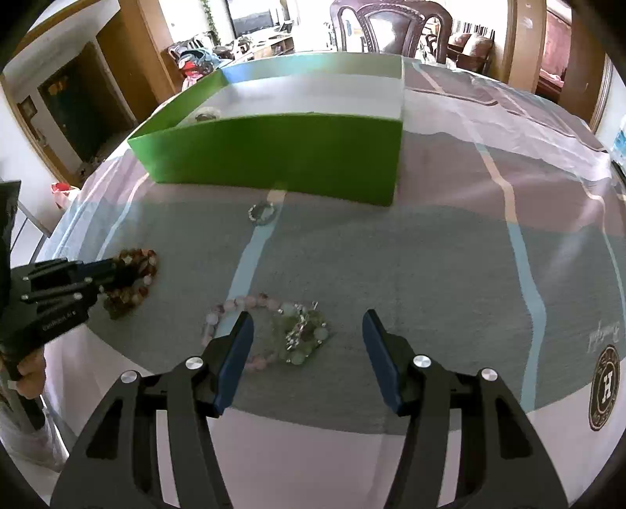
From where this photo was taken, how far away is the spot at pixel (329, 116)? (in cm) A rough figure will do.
Maybe 12 cm.
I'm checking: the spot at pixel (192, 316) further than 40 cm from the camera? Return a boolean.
False
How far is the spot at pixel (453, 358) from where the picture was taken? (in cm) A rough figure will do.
The camera is 11 cm from the spot at pixel (453, 358).
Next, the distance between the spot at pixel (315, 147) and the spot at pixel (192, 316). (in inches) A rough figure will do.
I get 6 in.
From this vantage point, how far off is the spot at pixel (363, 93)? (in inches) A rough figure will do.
Maybe 10 in.
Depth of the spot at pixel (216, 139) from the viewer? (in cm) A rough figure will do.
Depth: 16 cm.
